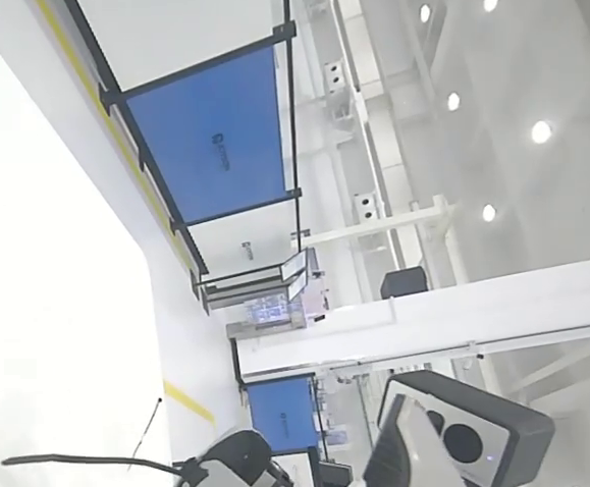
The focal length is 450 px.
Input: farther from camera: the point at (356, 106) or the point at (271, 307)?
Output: The point at (356, 106) is deeper.
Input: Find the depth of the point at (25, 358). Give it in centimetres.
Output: The point at (25, 358) sits about 32 cm away.
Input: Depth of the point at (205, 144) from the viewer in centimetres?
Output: 243 cm.
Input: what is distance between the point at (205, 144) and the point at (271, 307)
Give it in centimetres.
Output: I'd say 164 cm.
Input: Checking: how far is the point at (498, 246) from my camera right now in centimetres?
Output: Looks like 467 cm.
